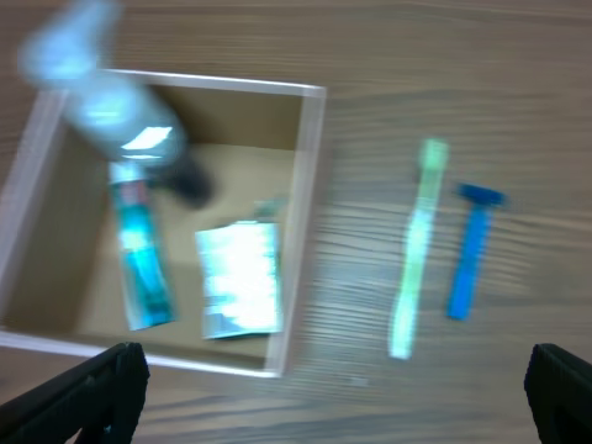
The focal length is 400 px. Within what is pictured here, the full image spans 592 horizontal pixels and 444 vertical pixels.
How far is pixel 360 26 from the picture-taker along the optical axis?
402mm

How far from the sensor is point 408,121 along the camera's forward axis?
0.366m

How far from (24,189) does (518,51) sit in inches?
17.06

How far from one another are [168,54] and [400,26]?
0.239m

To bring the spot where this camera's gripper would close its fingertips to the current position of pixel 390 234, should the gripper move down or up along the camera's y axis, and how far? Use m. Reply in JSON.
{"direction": "up", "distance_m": 0.023}

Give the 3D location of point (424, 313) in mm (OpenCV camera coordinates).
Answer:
(105, 74, 316)

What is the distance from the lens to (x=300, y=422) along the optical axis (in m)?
0.306

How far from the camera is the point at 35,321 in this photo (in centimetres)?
29.6

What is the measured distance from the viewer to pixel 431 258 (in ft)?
1.075

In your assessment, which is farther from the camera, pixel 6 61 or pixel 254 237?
pixel 6 61

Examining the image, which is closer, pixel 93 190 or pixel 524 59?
pixel 93 190

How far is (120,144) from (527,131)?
0.337m

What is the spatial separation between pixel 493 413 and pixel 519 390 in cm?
2.7

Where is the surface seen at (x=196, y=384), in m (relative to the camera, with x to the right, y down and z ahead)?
(-0.078, 0.128, 0.324)

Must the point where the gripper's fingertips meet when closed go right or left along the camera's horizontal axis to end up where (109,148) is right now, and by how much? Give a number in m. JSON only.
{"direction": "left", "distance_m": 0.129}

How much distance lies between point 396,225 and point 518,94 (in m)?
0.176

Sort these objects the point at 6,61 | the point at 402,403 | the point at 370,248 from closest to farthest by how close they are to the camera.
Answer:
the point at 402,403, the point at 370,248, the point at 6,61

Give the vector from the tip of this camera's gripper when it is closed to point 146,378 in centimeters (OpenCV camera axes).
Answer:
(-4.5, 0.5, 0.9)

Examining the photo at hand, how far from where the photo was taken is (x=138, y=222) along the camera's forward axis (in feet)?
1.143

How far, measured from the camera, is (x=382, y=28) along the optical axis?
0.399m

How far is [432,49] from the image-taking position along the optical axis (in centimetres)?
38.5

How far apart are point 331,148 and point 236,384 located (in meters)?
0.216

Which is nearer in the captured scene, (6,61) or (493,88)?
(493,88)

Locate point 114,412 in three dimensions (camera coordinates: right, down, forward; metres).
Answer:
(-0.038, 0.041, 0.088)

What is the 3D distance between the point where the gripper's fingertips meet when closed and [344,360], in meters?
0.234

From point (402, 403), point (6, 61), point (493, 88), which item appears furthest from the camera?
point (6, 61)

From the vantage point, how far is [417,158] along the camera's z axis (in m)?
0.355
